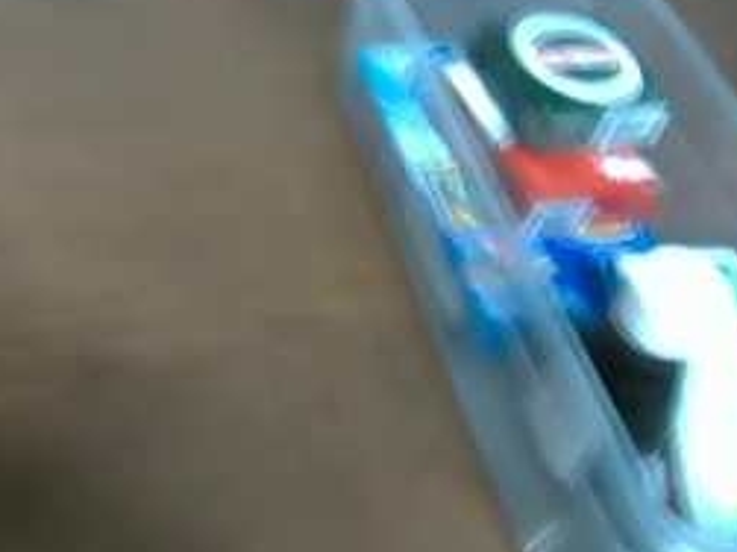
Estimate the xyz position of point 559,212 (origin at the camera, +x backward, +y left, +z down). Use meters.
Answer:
(-0.413, -0.079, -0.027)

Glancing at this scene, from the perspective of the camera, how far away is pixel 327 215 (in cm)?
45.4

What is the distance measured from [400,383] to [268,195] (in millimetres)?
113

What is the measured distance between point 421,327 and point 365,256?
0.142 feet

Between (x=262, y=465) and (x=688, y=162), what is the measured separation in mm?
225

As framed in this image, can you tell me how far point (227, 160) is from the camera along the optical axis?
18.17 inches

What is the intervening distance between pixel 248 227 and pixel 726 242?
0.206 metres

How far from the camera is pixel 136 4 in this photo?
518 millimetres

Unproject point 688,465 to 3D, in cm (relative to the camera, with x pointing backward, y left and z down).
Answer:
(-36.6, -11.5, 6.8)

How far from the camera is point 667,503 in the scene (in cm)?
37.2

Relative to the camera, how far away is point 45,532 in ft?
1.098

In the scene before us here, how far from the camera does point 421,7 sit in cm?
48.1

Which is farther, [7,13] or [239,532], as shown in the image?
[7,13]

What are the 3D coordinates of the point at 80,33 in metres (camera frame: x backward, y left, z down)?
(-0.494, 0.155, -0.130)

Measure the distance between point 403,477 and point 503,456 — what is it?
42 mm

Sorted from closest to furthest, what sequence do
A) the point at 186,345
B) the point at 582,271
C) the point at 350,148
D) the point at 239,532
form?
the point at 239,532 → the point at 186,345 → the point at 582,271 → the point at 350,148

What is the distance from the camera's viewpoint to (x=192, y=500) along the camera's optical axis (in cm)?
35.5

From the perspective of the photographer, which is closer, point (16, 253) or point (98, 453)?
point (98, 453)

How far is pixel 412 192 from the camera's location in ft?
1.428

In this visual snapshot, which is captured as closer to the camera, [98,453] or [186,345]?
[98,453]

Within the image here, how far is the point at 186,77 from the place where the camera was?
490 millimetres

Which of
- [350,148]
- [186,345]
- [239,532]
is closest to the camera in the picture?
[239,532]

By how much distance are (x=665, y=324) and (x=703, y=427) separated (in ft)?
0.130
